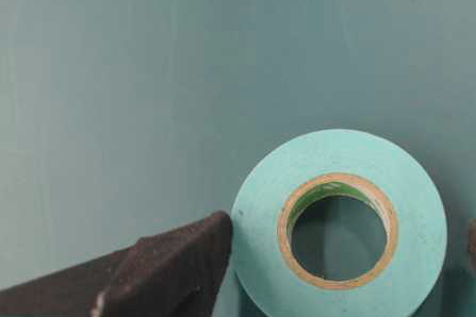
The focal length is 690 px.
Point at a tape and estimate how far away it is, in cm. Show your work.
Location: (356, 164)
Opposite edges: (262, 159), (414, 311)
Size in the image = sqrt((414 - 262)^2 + (311 - 159)^2) = 215 px
Real size: about 5.3 cm
Depth = focal length * real size / size in the image = 690 * 5.3 / 215 = 17.0 cm
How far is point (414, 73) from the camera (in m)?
0.20
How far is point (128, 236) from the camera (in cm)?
18.2
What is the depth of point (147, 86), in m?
0.19
